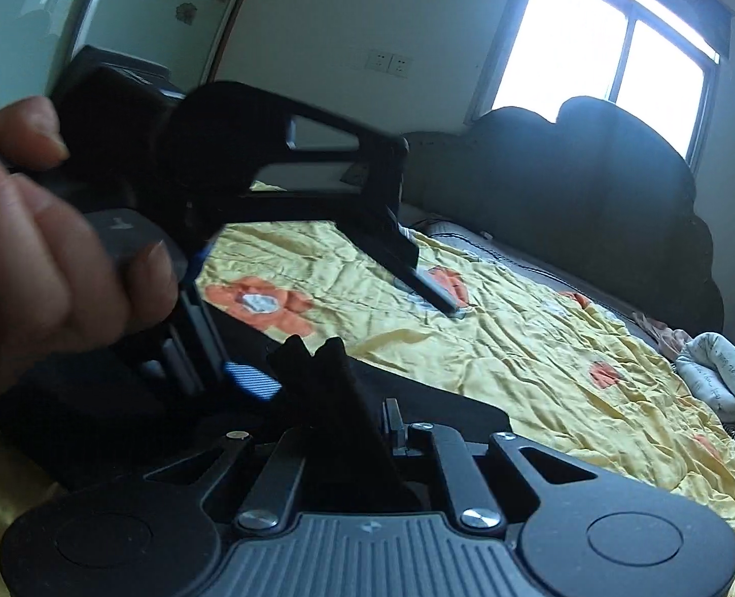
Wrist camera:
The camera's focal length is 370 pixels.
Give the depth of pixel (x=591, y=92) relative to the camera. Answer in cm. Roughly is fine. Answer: roughly 130 cm
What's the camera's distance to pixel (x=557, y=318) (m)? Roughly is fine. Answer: roughly 0.60 m
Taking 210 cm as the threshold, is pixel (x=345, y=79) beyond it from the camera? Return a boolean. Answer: false
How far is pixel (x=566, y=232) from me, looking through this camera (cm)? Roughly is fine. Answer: roughly 143 cm
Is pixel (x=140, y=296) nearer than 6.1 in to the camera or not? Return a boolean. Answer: true
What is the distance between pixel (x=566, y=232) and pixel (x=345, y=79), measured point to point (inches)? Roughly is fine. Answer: roughly 44 in
